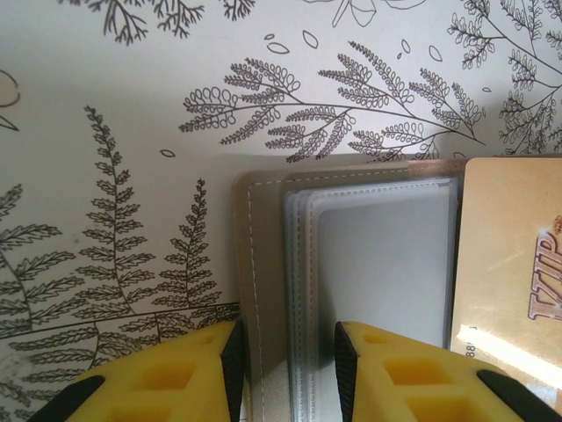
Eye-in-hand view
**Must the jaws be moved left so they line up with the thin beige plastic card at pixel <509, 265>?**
no

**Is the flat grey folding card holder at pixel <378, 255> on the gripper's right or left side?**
right

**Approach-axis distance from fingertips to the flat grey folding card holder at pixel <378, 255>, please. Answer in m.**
0.014

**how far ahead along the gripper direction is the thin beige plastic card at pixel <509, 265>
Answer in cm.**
2.0

